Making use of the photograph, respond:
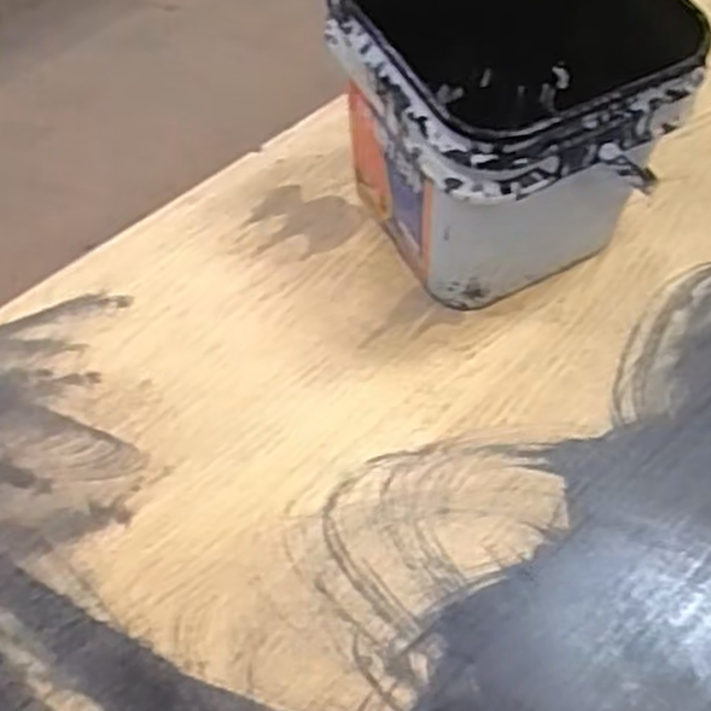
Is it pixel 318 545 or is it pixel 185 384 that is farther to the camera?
pixel 185 384

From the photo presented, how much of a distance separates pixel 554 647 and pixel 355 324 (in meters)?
0.28

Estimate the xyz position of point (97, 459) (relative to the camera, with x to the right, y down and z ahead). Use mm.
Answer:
(-175, 72, 630)

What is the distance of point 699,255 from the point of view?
2.360 feet

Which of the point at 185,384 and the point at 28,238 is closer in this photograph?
the point at 185,384

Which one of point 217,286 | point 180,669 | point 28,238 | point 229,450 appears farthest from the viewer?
point 28,238

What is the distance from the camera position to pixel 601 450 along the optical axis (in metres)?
0.63

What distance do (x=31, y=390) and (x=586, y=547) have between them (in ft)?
1.32

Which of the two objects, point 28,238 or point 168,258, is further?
point 28,238

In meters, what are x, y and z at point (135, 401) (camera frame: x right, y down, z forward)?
(-0.155, 0.033, 0.652)

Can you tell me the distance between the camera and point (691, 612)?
0.56 metres

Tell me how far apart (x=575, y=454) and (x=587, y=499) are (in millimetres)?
35

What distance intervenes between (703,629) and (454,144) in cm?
35.1

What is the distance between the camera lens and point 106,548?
0.59 m

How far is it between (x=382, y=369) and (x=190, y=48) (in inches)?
52.48

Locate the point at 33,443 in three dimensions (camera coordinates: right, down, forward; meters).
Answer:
(-0.219, 0.061, 0.634)

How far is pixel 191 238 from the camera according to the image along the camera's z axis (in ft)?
2.39

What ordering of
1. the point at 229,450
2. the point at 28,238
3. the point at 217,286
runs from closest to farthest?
the point at 229,450 < the point at 217,286 < the point at 28,238

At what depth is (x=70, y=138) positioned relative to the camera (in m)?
1.72

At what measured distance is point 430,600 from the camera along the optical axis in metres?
0.57

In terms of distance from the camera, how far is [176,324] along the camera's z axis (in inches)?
27.08

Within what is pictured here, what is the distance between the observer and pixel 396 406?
2.121ft

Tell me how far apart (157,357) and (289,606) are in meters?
0.21
